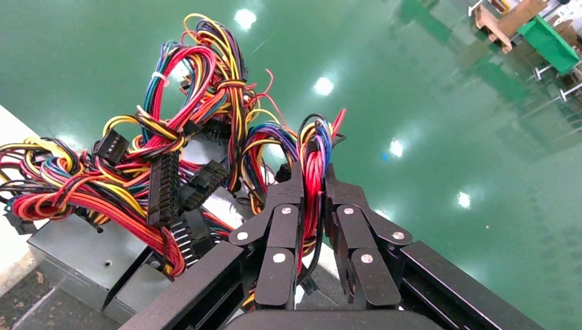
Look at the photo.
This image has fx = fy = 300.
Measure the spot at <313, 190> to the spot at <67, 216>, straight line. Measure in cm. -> 19.7
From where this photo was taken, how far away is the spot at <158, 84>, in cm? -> 24.6
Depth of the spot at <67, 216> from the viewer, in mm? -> 222
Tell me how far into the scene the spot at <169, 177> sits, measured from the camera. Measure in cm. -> 22.0
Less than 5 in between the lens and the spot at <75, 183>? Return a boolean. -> False
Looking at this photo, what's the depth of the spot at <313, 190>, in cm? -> 14.3
